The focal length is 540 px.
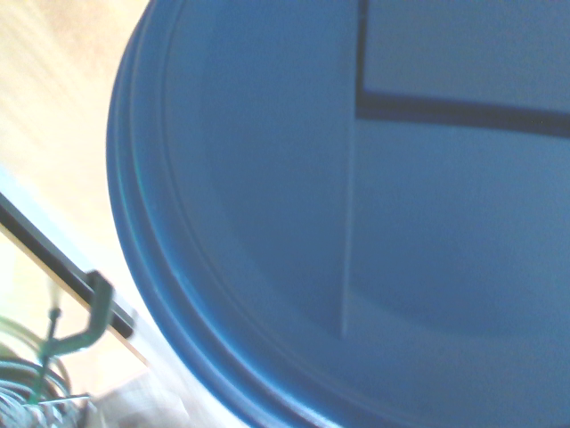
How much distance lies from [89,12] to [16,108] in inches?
3.65

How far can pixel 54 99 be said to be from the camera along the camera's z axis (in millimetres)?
383

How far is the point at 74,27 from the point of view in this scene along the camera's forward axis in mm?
352

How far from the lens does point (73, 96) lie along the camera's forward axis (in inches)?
15.05

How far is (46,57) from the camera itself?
1.194 feet

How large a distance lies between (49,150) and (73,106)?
4.4 centimetres

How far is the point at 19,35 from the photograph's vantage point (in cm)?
35.3

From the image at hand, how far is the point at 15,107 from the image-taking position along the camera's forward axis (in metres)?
0.385

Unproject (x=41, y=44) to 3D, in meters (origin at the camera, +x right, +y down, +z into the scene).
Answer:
(-0.160, -0.113, 0.358)

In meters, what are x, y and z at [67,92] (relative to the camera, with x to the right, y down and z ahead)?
(-0.152, -0.086, 0.380)

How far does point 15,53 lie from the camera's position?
0.361 m

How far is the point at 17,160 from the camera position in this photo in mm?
411

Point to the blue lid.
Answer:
(294, 204)
